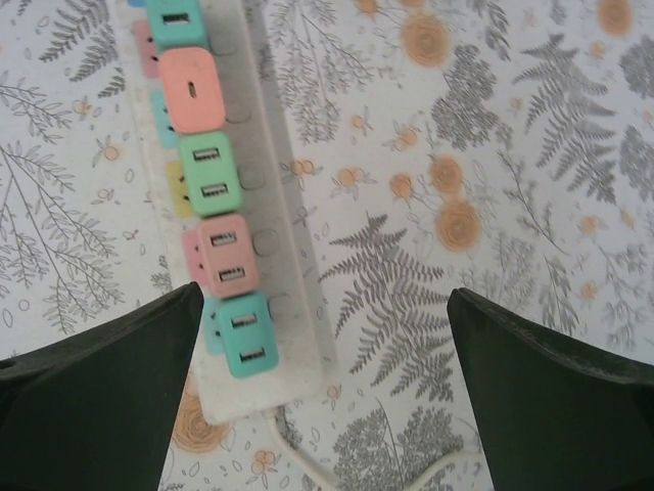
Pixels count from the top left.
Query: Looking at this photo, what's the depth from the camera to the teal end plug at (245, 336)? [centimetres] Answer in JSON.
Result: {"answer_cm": 20.2}
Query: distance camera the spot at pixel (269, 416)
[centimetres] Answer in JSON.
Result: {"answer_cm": 27.5}
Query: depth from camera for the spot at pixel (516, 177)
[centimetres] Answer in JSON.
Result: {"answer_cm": 33.3}
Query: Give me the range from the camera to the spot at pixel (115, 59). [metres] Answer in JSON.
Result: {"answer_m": 0.257}
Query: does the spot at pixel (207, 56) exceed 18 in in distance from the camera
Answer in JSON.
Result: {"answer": false}
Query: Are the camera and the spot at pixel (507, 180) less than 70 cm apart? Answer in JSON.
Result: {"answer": true}
